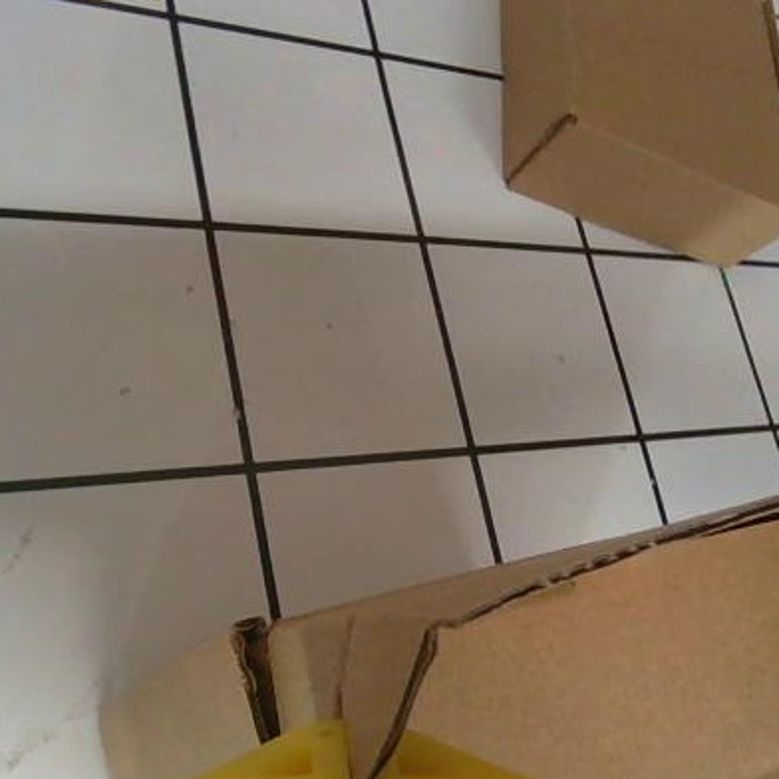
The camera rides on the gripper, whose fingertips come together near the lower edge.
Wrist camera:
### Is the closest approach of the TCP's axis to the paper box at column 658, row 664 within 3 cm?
no

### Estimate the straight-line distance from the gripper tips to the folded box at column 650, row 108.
37.6 cm

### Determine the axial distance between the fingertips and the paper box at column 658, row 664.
3.5 cm

